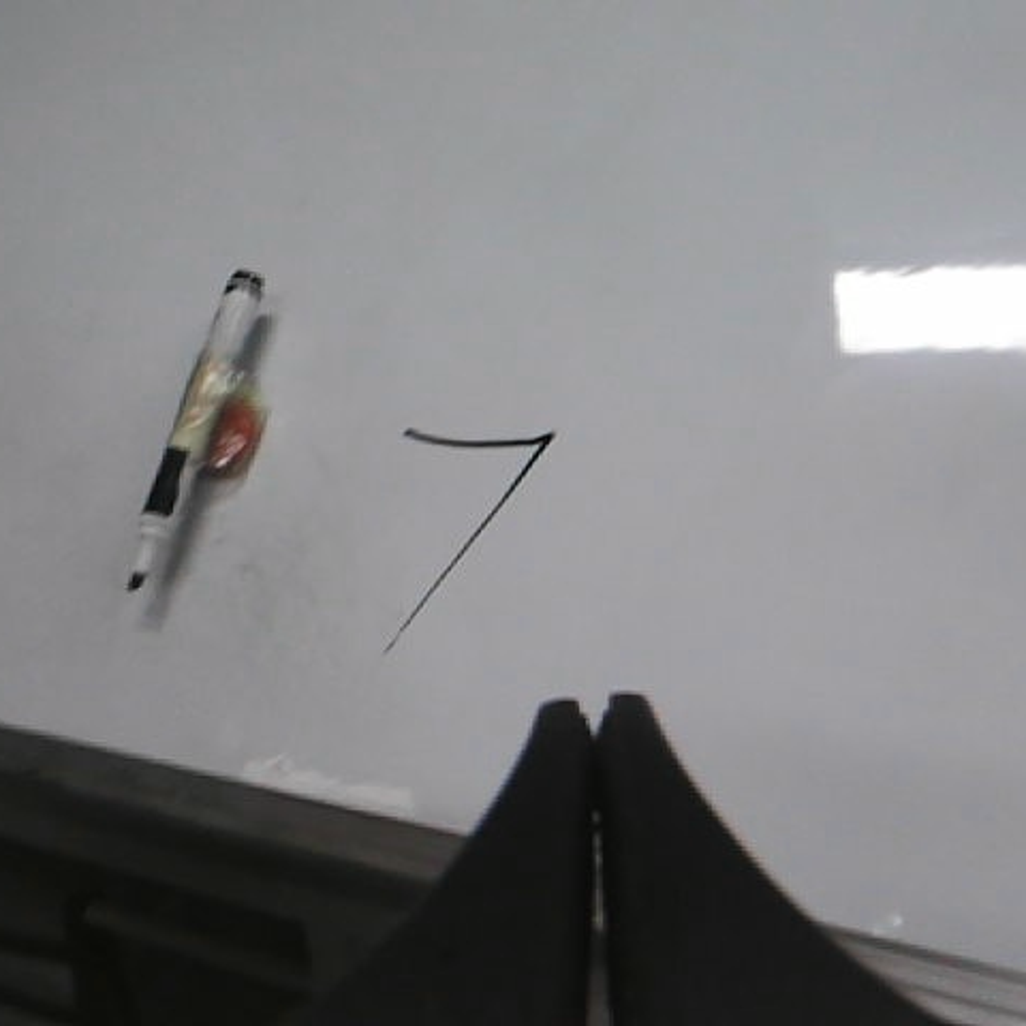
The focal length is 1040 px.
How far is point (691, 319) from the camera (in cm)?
39.3
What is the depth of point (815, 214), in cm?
38.9
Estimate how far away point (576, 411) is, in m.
0.398
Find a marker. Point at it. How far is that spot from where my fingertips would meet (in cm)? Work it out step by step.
Where the fingertips would meet: pixel (600, 775), depth ≈ 11.7 cm
Marker: pixel (212, 383), depth ≈ 43.7 cm
Forward = object depth − fingertip depth = 43.7 − 11.7 = 32.0 cm
Right of the fingertips ≈ -15.9 cm
Down from the fingertips ≈ -7.6 cm
Total distance = √(forward² + right² + down²) = √(32.0² + (-15.9)² + (-7.6)²) = 36.5 cm
